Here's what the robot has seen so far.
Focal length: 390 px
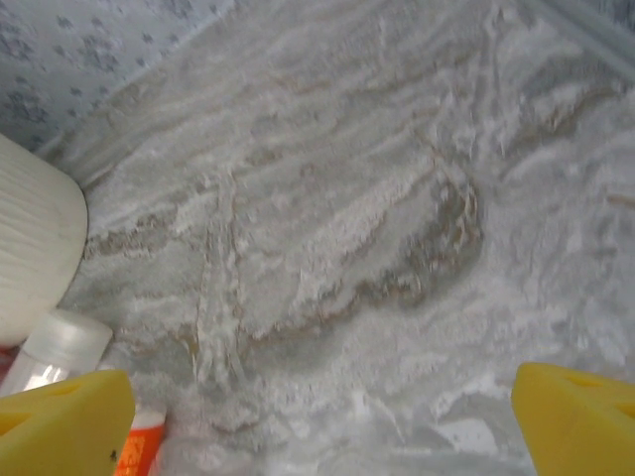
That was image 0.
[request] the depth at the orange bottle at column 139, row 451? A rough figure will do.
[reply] about 0.26 m
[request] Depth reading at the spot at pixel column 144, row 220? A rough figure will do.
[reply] about 0.39 m
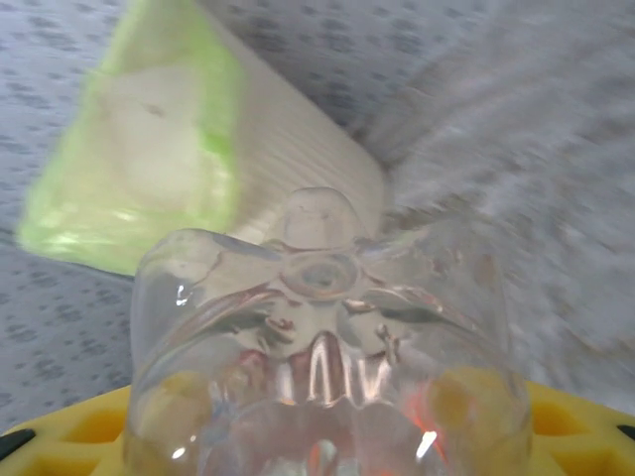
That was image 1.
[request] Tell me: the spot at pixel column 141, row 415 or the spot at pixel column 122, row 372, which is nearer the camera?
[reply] the spot at pixel column 141, row 415
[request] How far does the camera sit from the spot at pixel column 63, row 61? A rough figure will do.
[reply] about 0.50 m
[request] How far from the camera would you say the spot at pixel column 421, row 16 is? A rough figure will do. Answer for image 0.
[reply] about 0.36 m
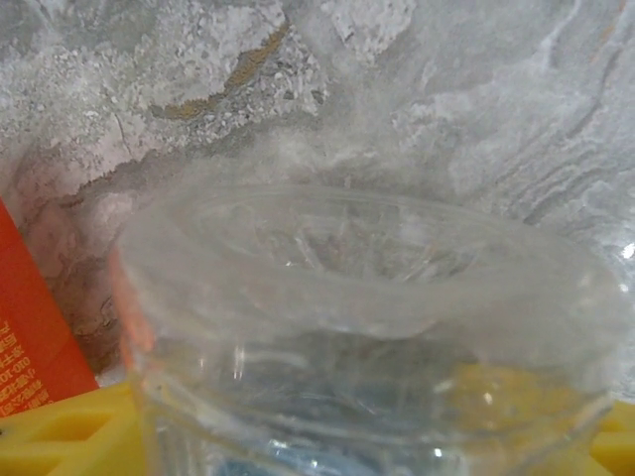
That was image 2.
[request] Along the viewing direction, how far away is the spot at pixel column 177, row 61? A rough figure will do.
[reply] about 0.09 m
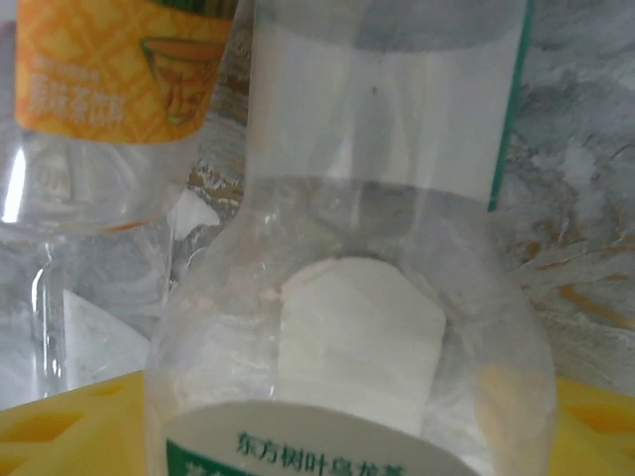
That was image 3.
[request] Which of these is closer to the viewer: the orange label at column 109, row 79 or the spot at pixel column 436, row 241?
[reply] the orange label at column 109, row 79
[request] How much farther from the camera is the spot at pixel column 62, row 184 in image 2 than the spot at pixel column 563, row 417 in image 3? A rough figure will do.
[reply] 0.04 m
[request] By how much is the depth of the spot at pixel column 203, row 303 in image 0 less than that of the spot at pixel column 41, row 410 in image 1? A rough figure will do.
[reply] 0.37 m
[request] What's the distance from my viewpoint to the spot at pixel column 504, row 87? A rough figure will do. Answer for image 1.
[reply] about 0.39 m
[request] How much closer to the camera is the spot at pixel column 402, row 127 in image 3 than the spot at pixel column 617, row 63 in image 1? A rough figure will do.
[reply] 0.23 m
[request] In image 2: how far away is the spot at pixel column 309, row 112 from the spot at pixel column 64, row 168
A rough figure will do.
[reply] about 0.07 m
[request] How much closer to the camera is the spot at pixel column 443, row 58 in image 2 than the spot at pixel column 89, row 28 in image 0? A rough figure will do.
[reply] 0.36 m
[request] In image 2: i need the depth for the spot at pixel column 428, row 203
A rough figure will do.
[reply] about 0.08 m
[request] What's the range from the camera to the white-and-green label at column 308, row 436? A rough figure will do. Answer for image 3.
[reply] about 0.06 m
